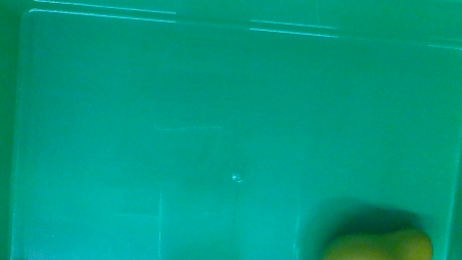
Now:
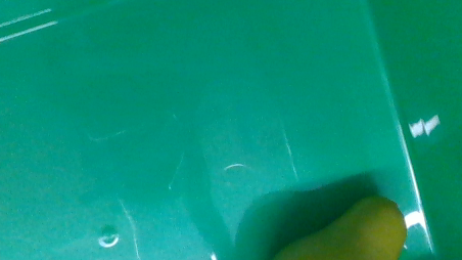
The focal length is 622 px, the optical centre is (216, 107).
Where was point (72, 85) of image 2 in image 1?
[258, 74]
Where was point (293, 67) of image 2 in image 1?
[400, 122]
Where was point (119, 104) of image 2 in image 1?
[280, 98]
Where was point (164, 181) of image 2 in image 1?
[285, 159]
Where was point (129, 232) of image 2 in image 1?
[249, 182]
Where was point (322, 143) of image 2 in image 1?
[397, 181]
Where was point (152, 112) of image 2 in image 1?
[298, 112]
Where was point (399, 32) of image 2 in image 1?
out of view
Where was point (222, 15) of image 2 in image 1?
[369, 70]
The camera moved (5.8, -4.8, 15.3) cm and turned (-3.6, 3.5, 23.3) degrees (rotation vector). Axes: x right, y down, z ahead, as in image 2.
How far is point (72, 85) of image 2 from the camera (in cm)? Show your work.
Match in image 1: (258, 74)
Lens distortion: small
With the camera's turn undone = (258, 74) rotated by (3.6, -3.5, -23.3) degrees = (197, 29)
Disparity in x = 197 - 72 = 125 px
Pixels from centre = 197 - 216 = -19 px
Depth = (focal length * move right - pixels from centre * move ahead) / disparity = (622 * 5.8 - (-19) * 15.3) / 125 = (3607.6 - (-290.7)) / 125 = 3898.3 / 125 = 31.2 cm
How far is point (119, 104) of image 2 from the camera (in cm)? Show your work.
Match in image 1: (280, 98)
Lens distortion: small
With the camera's turn undone = (280, 98) rotated by (3.6, -3.5, -23.3) degrees = (226, 43)
Disparity in x = 226 - 119 = 107 px
Pixels from centre = 226 - 216 = 10 px
Depth = (focal length * move right - pixels from centre * move ahead) / disparity = (622 * 5.8 - 10 * 15.3) / 107 = (3607.6 - 153) / 107 = 3454.6 / 107 = 32.3 cm
